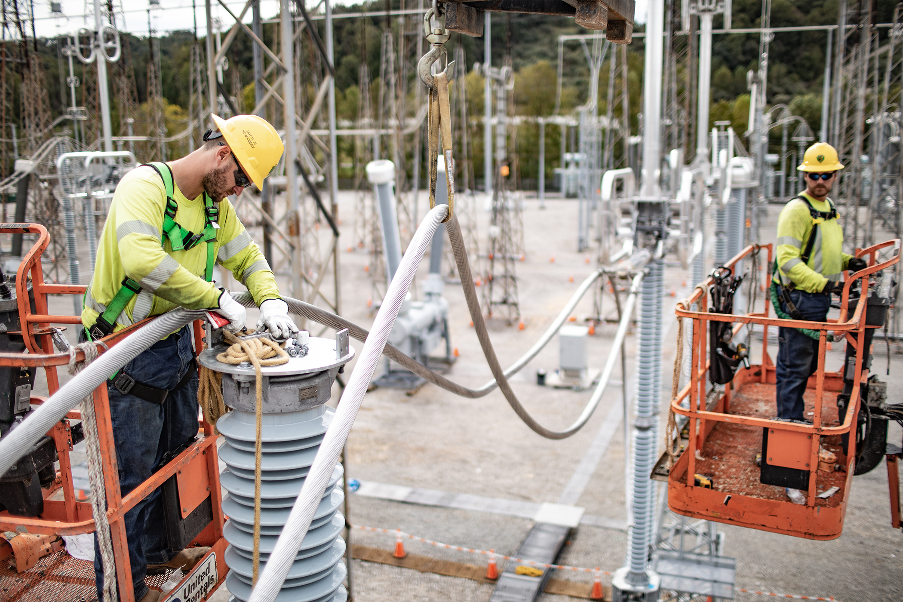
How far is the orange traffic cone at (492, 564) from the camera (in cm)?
754.7
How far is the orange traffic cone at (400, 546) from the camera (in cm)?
787.5
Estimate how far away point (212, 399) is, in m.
3.219
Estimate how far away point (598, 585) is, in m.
7.152
